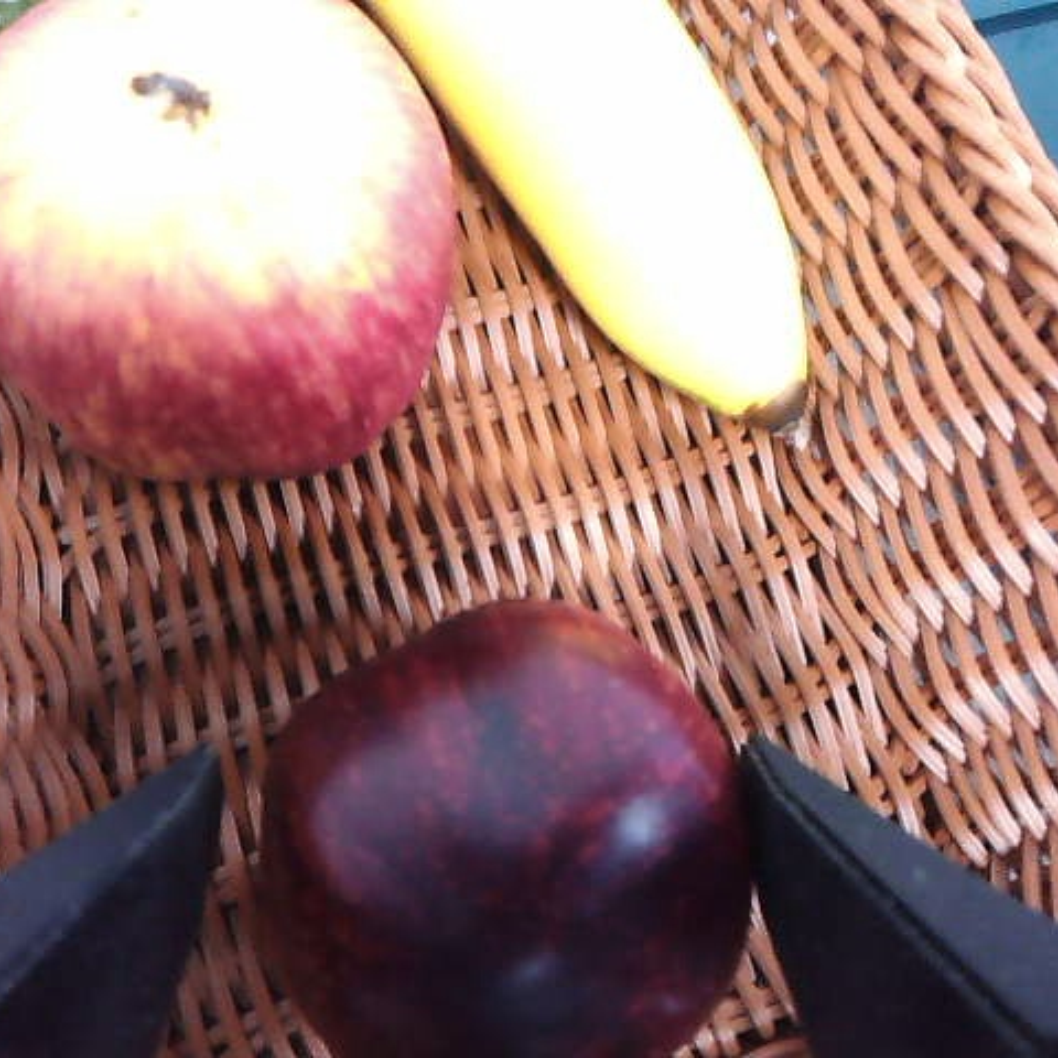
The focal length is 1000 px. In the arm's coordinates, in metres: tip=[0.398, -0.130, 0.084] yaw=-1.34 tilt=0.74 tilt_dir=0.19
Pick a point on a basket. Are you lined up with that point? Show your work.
Basket: at (909, 574)
Where the gripper would land if lowered straight down: (492, 770)
Offset right in the image ~ 0.072 m
Offset up in the image ~ 0.036 m
Image right, in the arm's axes = (cos(yaw), sin(yaw)) = (cos(-1.34), sin(-1.34)) = (0.229, -0.973)
Image up, in the arm's axes = (-sin(yaw), cos(yaw)) = (0.973, 0.229)
Move = offset right * image right + offset up * image up = 0.072 * (0.229, -0.973) + 0.036 * (0.973, 0.229) = (0.052, -0.062) m
Target = tip + move = (0.398, -0.130) + (0.052, -0.062) = (0.450, -0.192) m
Length of the move = sqrt(0.052**2 + (-0.062)**2) = 0.081 m
Lined up (within 0.02 m)? 0.081 >= 0.02, so no
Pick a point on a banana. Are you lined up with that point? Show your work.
Banana: at (611, 186)
Where the gripper would land if lowered straight down: (492, 770)
Offset right in the image ~ 0.021 m
Offset up in the image ~ 0.092 m
Image right, in the arm's axes = (cos(yaw), sin(yaw)) = (cos(-1.34), sin(-1.34)) = (0.229, -0.973)
Image up, in the arm's axes = (-sin(yaw), cos(yaw)) = (0.973, 0.229)
Move = offset right * image right + offset up * image up = 0.021 * (0.229, -0.973) + 0.092 * (0.973, 0.229) = (0.094, 0.001) m
Target = tip + move = (0.398, -0.130) + (0.094, 0.001) = (0.492, -0.129) m
Length of the move = sqrt(0.094**2 + 0.001**2) = 0.094 m
Lined up (within 0.02 m)? 0.094 >= 0.02, so no
